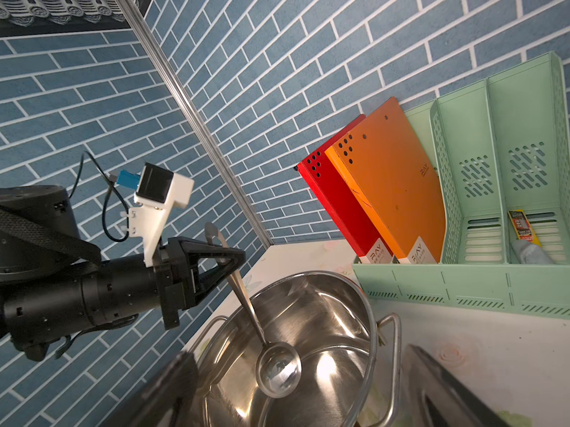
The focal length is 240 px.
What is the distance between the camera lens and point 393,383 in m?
0.206

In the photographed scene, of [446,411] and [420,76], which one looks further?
[420,76]

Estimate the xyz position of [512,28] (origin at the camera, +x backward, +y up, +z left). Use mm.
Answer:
(-379, 275, -362)

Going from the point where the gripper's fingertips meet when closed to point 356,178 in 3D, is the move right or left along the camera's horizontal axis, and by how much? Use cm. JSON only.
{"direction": "right", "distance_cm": 10.8}

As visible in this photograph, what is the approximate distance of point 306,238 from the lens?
0.941 m

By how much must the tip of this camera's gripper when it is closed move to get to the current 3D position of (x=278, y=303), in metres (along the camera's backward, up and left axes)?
(-0.338, -0.099, 0.015)

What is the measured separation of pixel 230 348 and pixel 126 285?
22.0 cm

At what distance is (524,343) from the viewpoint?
0.313 meters

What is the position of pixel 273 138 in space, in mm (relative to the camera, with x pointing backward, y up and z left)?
(-777, 222, 36)

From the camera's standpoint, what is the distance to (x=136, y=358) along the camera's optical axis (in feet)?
2.236

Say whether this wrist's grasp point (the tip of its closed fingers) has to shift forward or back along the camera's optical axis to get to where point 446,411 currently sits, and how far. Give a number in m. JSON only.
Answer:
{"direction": "back", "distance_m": 0.030}

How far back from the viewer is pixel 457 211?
1.605 feet

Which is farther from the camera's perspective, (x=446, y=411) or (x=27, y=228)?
(x=27, y=228)

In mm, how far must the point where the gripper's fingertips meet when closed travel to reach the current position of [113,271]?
211

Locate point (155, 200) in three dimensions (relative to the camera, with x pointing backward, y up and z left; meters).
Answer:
(-0.236, 0.011, 0.124)

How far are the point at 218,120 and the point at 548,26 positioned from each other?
0.810m

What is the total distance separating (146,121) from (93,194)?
0.885 feet

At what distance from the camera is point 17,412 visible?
1.716 feet

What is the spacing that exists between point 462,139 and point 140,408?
0.592 m

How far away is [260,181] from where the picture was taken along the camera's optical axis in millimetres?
912

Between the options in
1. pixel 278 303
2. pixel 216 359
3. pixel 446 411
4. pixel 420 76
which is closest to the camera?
pixel 446 411

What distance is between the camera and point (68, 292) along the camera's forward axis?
0.689 ft

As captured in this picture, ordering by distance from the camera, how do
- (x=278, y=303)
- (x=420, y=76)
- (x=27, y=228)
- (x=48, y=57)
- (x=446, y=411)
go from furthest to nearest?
(x=48, y=57)
(x=420, y=76)
(x=278, y=303)
(x=27, y=228)
(x=446, y=411)

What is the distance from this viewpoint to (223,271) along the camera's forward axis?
0.286 m

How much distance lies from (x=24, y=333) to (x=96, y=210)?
0.577 m

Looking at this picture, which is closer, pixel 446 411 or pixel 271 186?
pixel 446 411

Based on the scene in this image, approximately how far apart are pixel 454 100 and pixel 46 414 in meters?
1.085
